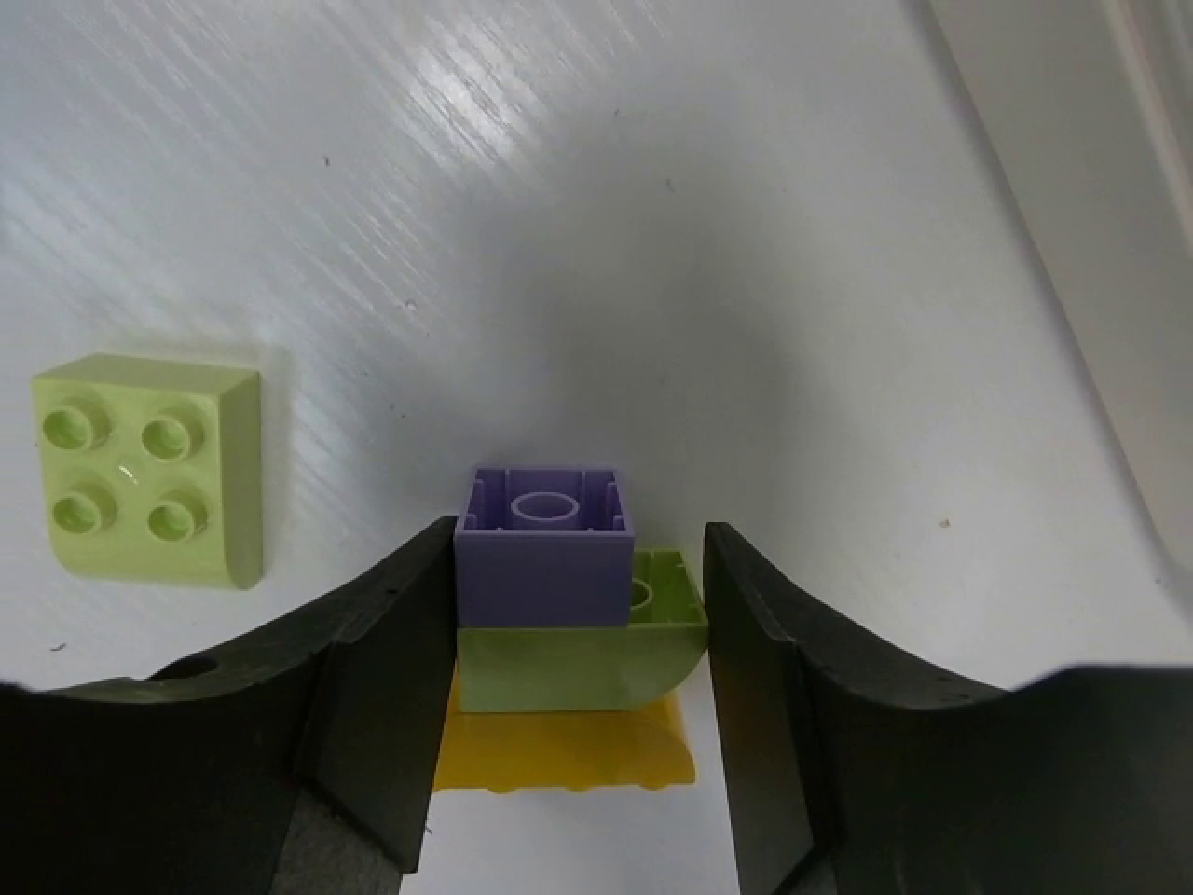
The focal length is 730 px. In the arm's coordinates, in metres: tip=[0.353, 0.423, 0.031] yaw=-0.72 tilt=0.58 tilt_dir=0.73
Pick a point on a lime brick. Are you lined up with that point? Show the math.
Lime brick: at (146, 442)
Where the gripper would land: (584, 536)
Error right in the image ≈ -0.077 m
Error up in the image ≈ 0.024 m
Image right, in the arm's axes = (cos(yaw), sin(yaw)) = (cos(-0.72), sin(-0.72)) = (0.752, -0.659)
Image up, in the arm's axes = (-sin(yaw), cos(yaw)) = (0.659, 0.752)
Move = error right × image right + error up × image up = -0.077 × (0.752, -0.659) + 0.024 × (0.659, 0.752) = (-0.042, 0.069) m
Goal = tip + move = (0.353, 0.423) + (-0.042, 0.069) = (0.311, 0.492) m
Distance to move = √((-0.042)² + 0.069²) = 0.081 m
Lined up (within 0.02 m)? 0.081 ≥ 0.02, so no
